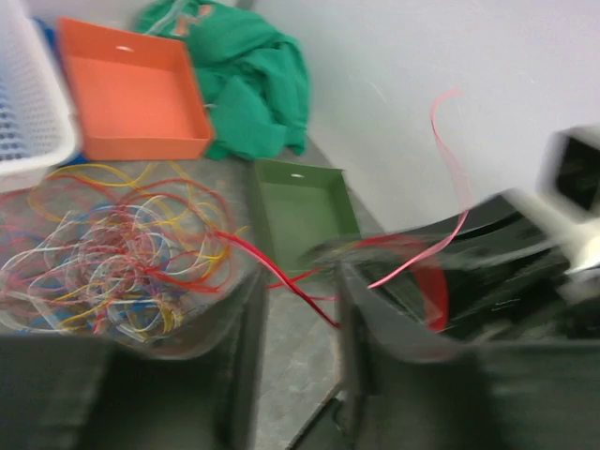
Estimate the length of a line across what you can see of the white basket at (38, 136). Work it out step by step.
Actual size ~ 18.3 cm
Opposite edges: (38, 29), (38, 182)
Apparent size = 182 - 29 = 153 px
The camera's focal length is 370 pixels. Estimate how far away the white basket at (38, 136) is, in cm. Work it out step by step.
Distance = focal length * actual size / apparent size = 370 * 18.3 / 153 = 44.3 cm
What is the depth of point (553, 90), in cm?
54.1
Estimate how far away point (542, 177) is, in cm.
59.8
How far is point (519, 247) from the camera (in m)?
0.181
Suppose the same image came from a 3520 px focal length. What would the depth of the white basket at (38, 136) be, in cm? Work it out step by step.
Distance = focal length * actual size / apparent size = 3520 * 18.3 / 153 = 421.0 cm
